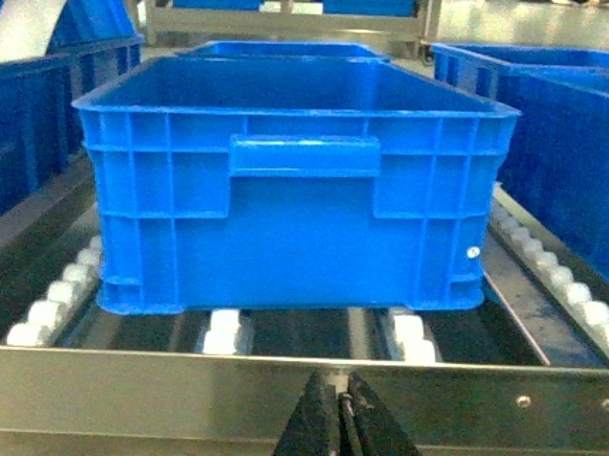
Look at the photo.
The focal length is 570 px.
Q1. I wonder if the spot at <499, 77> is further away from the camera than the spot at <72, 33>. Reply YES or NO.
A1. NO

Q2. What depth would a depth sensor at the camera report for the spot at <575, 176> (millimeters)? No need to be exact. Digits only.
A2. 616

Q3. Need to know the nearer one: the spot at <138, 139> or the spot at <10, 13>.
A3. spot at <138, 139>

